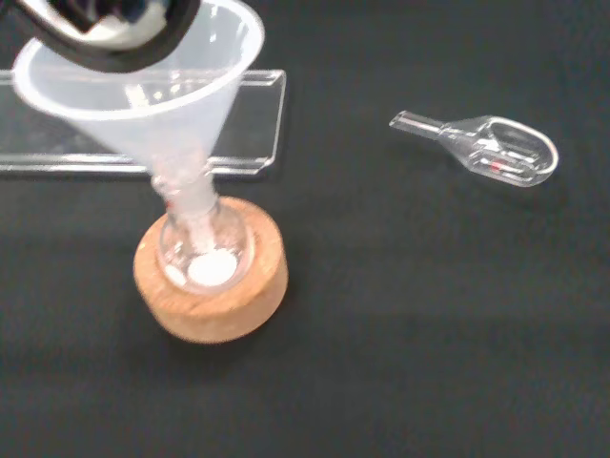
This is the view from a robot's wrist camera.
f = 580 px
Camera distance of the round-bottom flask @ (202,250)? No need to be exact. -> 299 mm from the camera.
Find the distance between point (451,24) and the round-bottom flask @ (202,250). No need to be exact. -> Best guess: 302 mm.
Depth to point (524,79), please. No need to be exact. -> 428 mm from the camera.
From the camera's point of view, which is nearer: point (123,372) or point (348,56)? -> Point (123,372).
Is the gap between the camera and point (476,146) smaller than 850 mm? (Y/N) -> Y
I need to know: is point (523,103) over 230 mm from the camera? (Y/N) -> Y
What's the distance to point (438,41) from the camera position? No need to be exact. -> Maybe 462 mm.
